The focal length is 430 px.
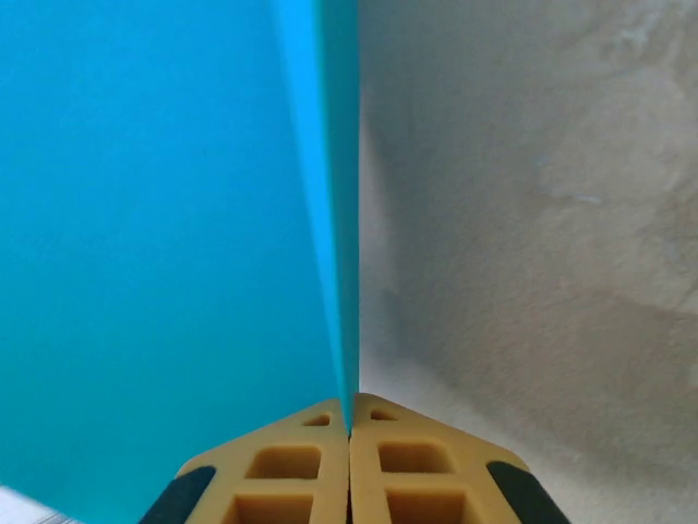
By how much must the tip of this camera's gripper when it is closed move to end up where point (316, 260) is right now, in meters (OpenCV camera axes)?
(-0.008, -0.034, 0.016)

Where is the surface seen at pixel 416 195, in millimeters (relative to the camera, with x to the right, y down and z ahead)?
(16, -14, 96)

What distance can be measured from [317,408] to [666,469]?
0.205 feet

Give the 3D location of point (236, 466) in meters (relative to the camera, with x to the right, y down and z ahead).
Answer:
(-0.016, 0.031, 0.064)

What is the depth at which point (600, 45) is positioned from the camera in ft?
0.214

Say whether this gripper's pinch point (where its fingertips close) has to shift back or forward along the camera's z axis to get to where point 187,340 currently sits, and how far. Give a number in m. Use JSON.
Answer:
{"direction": "forward", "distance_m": 0.030}

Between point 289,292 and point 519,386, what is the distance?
60 mm

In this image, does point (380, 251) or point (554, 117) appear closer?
point (554, 117)

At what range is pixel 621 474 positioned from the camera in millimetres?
79

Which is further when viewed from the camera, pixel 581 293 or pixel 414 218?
pixel 414 218

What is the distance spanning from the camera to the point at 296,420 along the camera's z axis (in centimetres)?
7.9

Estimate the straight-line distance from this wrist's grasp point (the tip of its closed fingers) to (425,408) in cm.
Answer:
2.6

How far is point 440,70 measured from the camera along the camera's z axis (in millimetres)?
85

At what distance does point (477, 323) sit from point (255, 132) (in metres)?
0.069

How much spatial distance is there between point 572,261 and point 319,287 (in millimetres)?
61

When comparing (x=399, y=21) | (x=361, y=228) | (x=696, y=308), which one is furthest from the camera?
(x=361, y=228)

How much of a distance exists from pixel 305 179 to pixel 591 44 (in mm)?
63

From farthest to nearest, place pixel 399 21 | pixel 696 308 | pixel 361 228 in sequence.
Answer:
pixel 361 228
pixel 399 21
pixel 696 308

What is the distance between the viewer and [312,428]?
7.6cm

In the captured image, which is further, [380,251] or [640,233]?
[380,251]

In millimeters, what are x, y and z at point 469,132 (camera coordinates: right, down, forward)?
(25, -25, 84)

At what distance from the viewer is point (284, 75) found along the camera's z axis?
99 mm

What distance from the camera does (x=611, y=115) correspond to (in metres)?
0.066

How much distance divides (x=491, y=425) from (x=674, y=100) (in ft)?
0.236

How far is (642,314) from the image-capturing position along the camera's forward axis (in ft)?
0.230

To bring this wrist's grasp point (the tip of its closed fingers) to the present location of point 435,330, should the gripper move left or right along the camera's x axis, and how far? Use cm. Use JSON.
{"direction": "right", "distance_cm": 2.1}

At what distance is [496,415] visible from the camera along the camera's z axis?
0.095 m
